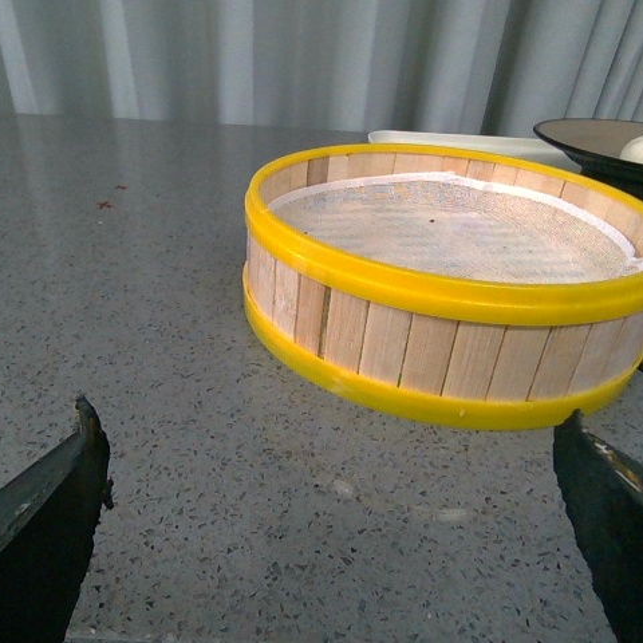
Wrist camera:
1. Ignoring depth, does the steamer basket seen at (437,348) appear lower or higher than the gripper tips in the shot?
The steamer basket seen at (437,348) is higher in the shot.
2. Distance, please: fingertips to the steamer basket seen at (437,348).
Something like 4.7 inches.
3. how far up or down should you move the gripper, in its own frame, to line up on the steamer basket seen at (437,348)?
It's 1.6 inches down.
